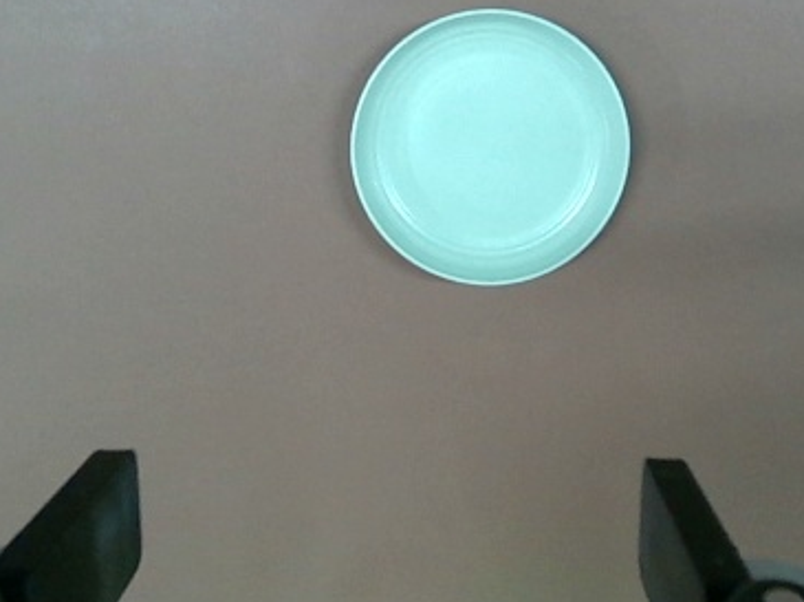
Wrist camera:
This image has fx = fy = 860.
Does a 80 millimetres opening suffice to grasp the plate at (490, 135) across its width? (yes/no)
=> no
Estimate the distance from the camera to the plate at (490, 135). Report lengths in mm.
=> 634 millimetres
